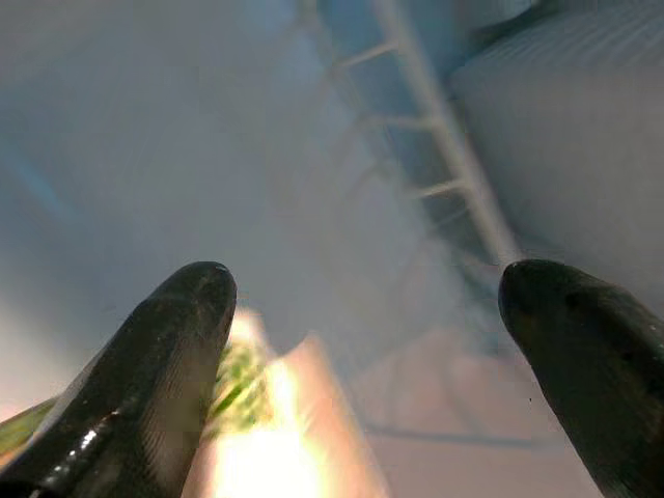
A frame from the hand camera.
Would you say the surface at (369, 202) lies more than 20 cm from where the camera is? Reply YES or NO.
YES
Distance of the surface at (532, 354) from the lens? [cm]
It's about 8.8 cm away.
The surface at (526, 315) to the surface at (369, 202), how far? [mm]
~220 mm
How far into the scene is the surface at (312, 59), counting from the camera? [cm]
I'd estimate 28.4 cm.
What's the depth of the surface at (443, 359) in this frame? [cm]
Estimated at 29.8 cm.
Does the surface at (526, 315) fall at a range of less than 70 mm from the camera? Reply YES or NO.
NO
